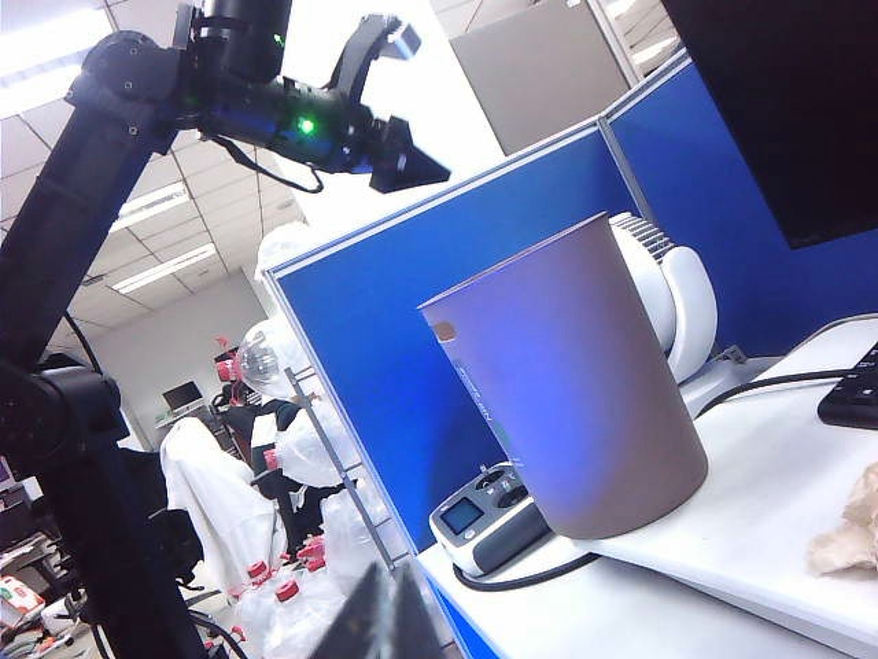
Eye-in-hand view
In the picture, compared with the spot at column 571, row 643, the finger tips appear higher.
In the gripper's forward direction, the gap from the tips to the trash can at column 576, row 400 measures 13.9 inches.
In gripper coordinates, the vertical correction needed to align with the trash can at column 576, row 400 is 9.6 inches down.
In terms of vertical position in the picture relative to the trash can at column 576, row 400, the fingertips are further down.
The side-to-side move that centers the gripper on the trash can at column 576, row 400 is 4.3 inches right.
